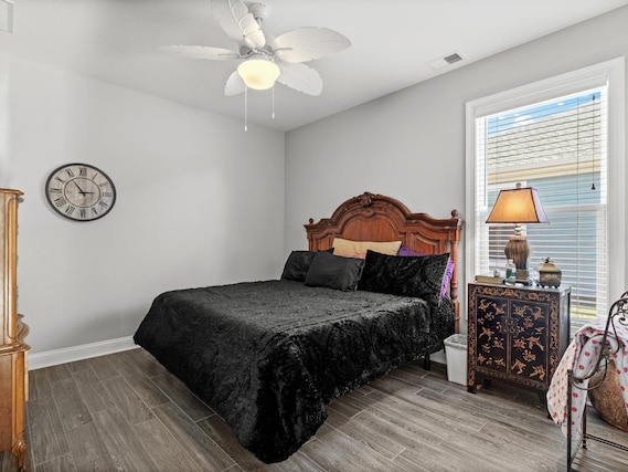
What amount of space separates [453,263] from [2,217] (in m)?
3.18

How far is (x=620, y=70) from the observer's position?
7.50 feet

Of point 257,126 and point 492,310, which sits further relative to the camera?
point 257,126

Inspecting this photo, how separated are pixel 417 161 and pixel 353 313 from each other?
1890 millimetres

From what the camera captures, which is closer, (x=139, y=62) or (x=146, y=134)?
(x=139, y=62)

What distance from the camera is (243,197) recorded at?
4.69 metres

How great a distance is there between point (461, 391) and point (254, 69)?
2775 millimetres

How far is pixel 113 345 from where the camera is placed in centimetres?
358

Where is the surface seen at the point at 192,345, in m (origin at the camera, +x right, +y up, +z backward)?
(-0.83, -0.75, -2.35)

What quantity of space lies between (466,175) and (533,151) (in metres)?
0.54

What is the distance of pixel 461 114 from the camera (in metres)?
3.15

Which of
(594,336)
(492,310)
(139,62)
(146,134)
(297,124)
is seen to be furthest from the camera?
(297,124)

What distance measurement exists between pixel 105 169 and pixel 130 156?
29 cm

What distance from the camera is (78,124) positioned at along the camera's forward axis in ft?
11.2

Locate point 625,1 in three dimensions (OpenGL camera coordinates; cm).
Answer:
(208, 156, -223)

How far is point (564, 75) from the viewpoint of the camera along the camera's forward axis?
8.35 feet

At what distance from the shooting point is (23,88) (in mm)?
3109

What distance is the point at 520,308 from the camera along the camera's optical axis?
7.80 feet

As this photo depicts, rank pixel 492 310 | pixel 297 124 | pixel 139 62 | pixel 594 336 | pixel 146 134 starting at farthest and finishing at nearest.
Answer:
pixel 297 124, pixel 146 134, pixel 139 62, pixel 492 310, pixel 594 336

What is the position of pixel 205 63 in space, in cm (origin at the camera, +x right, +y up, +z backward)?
(-100, 160, -317)

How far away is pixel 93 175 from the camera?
11.4ft

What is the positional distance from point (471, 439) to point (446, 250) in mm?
1659

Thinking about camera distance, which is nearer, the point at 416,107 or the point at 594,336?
the point at 594,336
